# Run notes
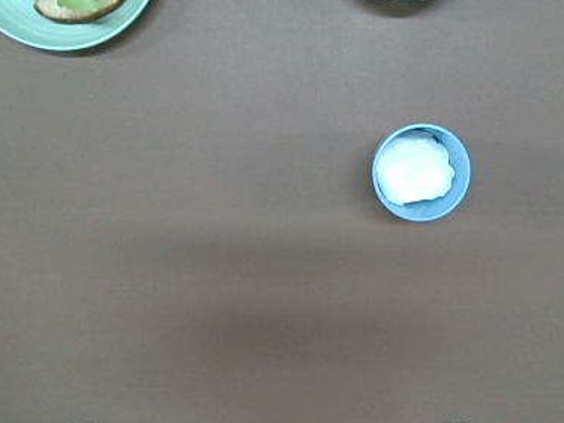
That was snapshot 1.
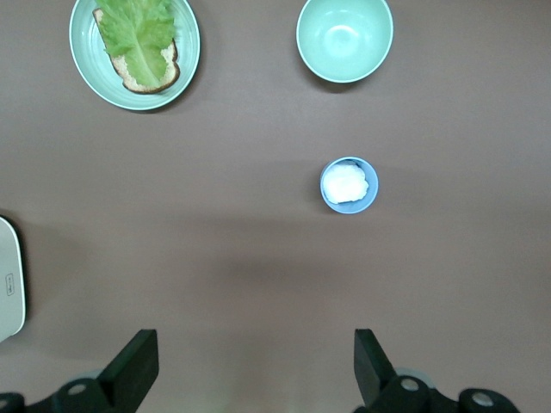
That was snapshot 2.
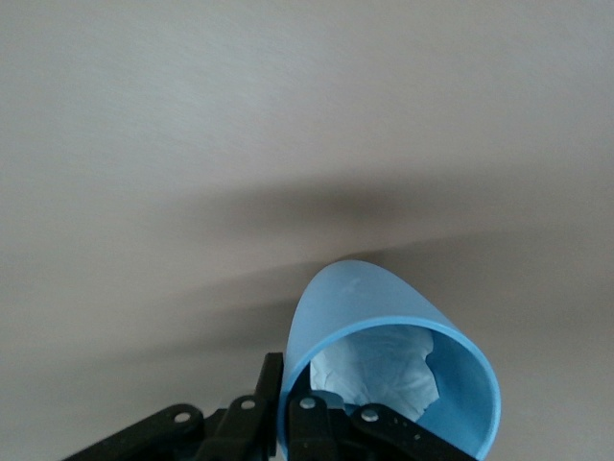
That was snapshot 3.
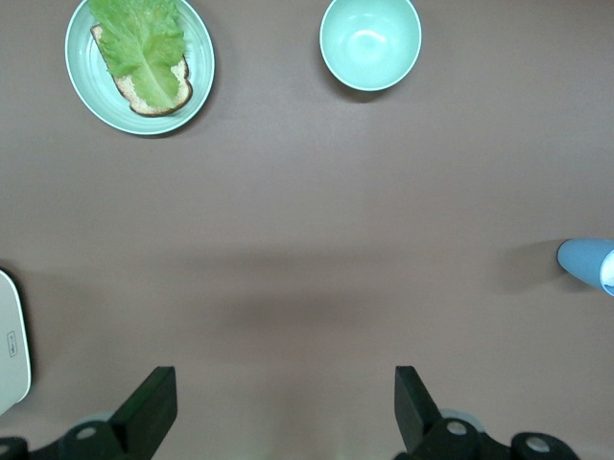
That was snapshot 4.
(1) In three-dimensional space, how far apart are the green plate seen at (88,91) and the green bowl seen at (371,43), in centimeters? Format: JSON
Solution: {"value_cm": 41.0}
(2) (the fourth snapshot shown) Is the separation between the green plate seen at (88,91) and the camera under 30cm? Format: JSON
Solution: {"value": false}
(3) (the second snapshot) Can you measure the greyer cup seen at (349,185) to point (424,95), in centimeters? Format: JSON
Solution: {"value_cm": 18.7}
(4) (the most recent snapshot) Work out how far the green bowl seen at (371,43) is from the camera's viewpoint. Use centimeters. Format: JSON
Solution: {"value_cm": 53.3}
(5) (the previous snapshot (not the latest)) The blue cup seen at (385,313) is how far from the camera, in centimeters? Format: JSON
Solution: {"value_cm": 12.9}
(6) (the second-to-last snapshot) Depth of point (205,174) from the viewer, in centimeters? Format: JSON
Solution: {"value_cm": 22.1}
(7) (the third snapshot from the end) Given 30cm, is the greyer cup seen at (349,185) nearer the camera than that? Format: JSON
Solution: {"value": false}
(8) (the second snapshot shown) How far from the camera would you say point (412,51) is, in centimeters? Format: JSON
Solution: {"value_cm": 52.0}
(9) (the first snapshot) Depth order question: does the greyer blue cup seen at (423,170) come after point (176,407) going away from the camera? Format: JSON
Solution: {"value": false}
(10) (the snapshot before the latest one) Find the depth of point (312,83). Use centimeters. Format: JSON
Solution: {"value_cm": 21.4}
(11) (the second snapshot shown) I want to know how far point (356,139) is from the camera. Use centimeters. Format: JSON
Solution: {"value_cm": 54.8}
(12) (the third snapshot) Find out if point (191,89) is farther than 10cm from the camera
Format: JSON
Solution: {"value": true}
